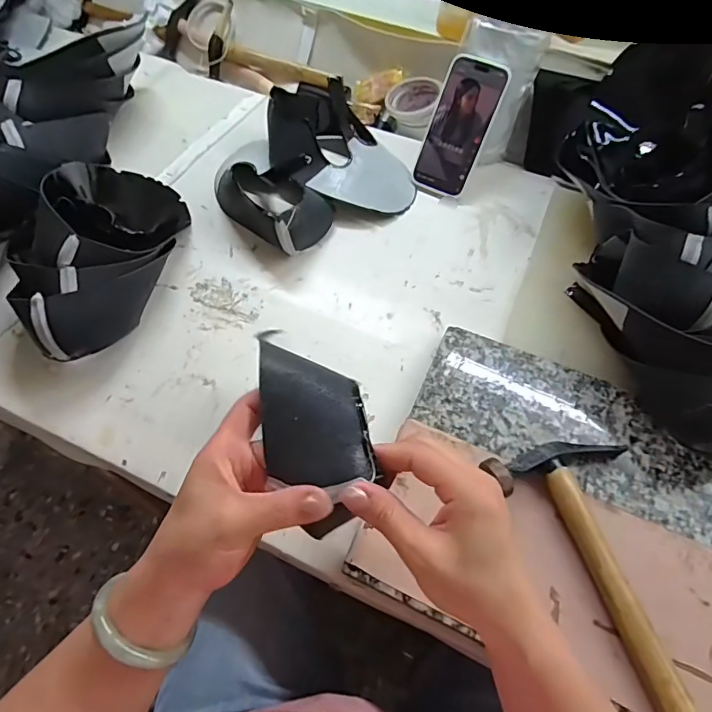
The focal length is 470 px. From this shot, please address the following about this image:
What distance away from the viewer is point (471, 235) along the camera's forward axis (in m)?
0.623

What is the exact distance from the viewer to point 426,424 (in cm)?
46.5

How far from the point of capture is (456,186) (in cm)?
64.3

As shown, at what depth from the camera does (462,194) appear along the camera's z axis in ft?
2.156

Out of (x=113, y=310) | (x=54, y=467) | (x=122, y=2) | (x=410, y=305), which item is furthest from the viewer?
(x=54, y=467)

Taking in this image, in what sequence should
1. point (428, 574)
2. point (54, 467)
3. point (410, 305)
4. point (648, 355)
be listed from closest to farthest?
1. point (428, 574)
2. point (648, 355)
3. point (410, 305)
4. point (54, 467)

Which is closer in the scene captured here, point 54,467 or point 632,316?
point 632,316

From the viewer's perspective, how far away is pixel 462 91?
0.603 metres

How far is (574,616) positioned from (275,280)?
46.1 centimetres

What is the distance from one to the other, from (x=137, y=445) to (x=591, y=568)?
17.35 inches

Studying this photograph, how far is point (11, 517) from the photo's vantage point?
1.123 metres

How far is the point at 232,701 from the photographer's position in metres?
0.447

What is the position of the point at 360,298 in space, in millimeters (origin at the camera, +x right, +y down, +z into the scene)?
(5, -70, 574)

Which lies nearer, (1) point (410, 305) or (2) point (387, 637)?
(1) point (410, 305)

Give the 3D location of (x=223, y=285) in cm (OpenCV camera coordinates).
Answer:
(-16.5, -8.8, 58.0)

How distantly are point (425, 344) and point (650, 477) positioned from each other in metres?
0.256

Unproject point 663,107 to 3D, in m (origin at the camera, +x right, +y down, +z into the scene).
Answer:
(0.365, -0.295, 0.553)

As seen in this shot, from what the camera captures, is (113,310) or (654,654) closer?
(654,654)

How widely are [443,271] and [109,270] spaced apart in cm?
38.3

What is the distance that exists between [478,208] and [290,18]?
49.1cm

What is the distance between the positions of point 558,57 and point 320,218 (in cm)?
41.3

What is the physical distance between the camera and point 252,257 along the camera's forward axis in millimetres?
605

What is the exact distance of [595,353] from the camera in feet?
1.633
